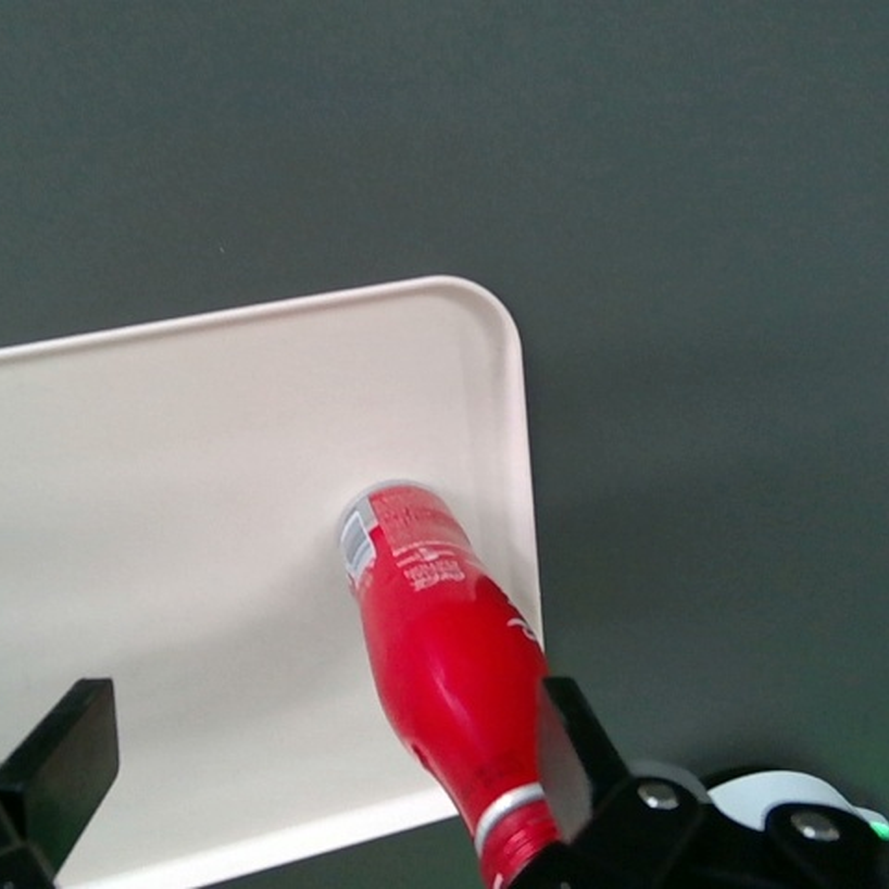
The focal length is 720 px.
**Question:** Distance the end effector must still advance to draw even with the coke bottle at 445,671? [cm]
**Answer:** 4.3 centimeters

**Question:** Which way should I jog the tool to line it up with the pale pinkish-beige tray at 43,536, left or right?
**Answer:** left

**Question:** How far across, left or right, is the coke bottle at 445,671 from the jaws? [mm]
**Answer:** right: 32 millimeters

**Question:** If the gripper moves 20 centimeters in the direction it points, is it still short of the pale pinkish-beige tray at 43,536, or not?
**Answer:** no

